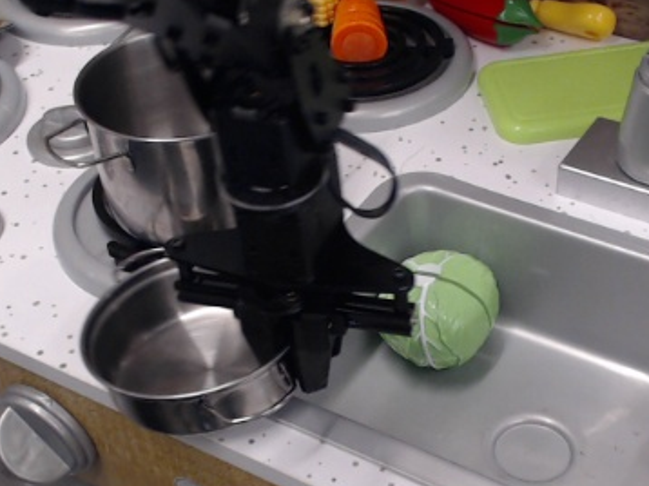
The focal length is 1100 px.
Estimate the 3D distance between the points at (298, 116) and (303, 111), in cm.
1.3
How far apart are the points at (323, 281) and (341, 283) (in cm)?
0.7
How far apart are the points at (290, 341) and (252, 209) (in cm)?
10.2
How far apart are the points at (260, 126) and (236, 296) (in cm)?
9.1
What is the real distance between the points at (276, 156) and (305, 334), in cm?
8.8
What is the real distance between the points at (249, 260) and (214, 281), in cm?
3.6
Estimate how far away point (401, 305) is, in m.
0.44
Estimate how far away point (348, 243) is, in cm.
44.3
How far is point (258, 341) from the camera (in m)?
0.46
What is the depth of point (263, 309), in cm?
44.6
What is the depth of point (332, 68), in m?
0.38
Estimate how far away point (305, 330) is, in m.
0.45
